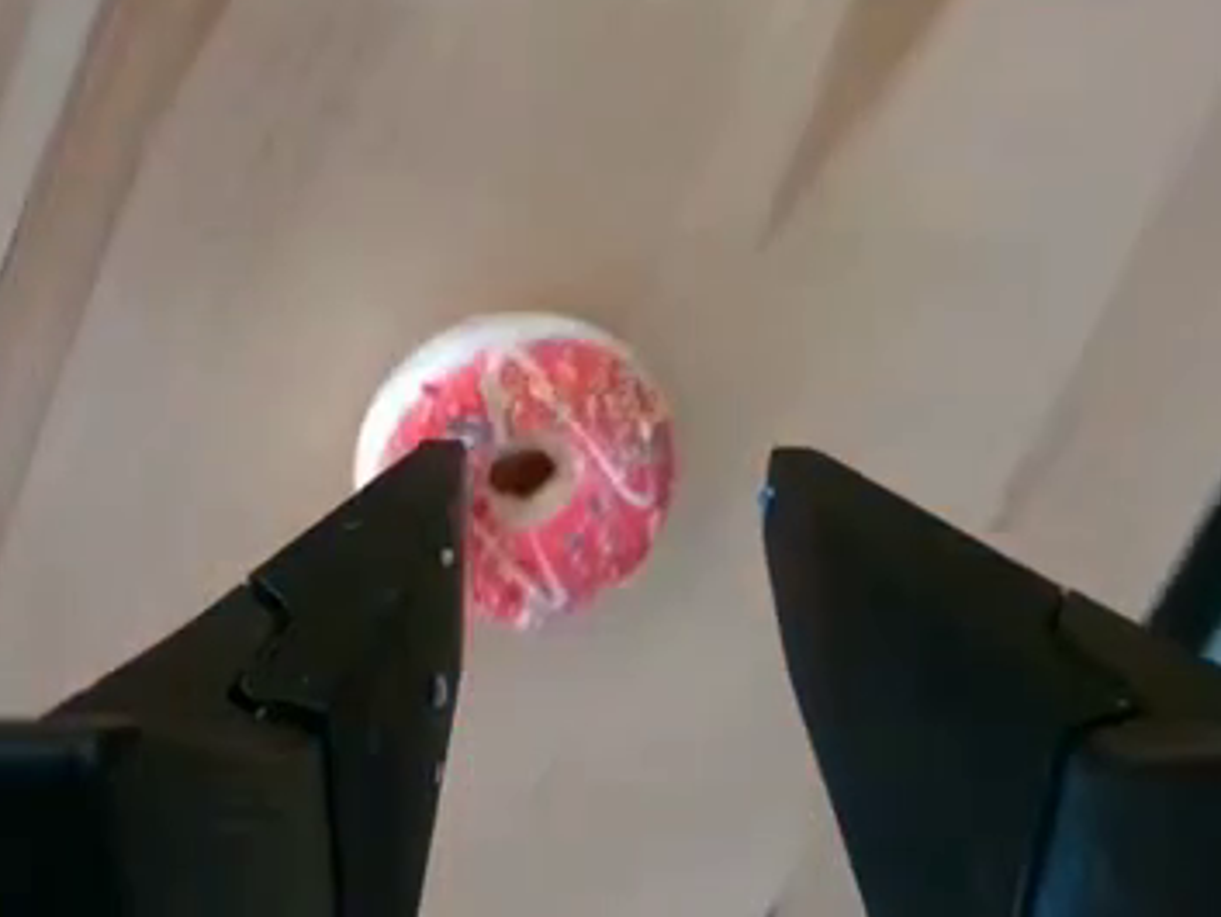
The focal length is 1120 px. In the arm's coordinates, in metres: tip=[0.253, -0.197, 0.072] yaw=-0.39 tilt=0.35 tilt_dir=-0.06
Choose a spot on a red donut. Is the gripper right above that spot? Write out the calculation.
Red donut: pixel (524, 468)
Where the gripper would land: (458, 330)
Offset right in the image ≈ 0.009 m
Offset up in the image ≈ -0.022 m
Image right, in the arm's axes = (cos(yaw), sin(yaw)) = (cos(-0.39), sin(-0.39)) = (0.925, -0.380)
Image up, in the arm's axes = (-sin(yaw), cos(yaw)) = (0.380, 0.925)
Move = offset right × image right + offset up × image up = 0.009 × (0.925, -0.380) + (-0.022) × (0.380, 0.925) = (0.000, -0.024) m
New position = tip + move = (0.253, -0.197) + (0.000, -0.024) = (0.253, -0.221) m
Distance to move = √(0.000² + (-0.024)²) = 0.024 m
Lined up (within 0.02 m)? 0.024 ≥ 0.02, so no
